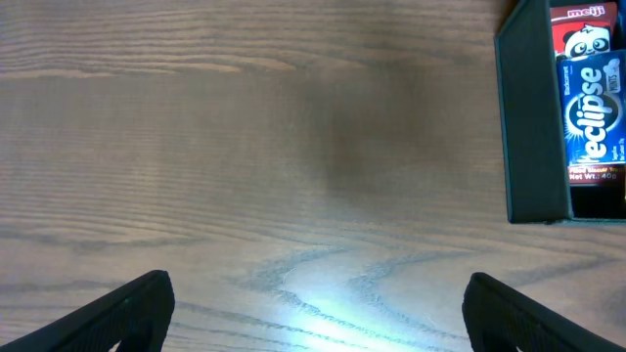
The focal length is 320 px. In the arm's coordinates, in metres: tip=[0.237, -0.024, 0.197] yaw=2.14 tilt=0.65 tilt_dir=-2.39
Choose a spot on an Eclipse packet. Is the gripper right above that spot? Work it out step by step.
Eclipse packet: at (592, 74)
Spot straight below the gripper: (342, 252)
Error right in the picture ≈ 0.175 m
Error up in the picture ≈ 0.125 m
Picture right, in the arm's axes = (cos(yaw), sin(yaw)) = (cos(2.14), sin(2.14)) = (-0.539, 0.842)
Picture up, in the arm's axes = (-sin(yaw), cos(yaw)) = (-0.842, -0.539)
Move = error right × picture right + error up × picture up = 0.175 × (-0.539, 0.842) + 0.125 × (-0.842, -0.539) = (-0.200, 0.080) m
New position = tip + move = (0.237, -0.024) + (-0.200, 0.080) = (0.037, 0.056) m
Length of the move = √((-0.200)² + 0.080²) = 0.215 m
Lined up (within 0.02 m)? 0.215 ≥ 0.02, so no
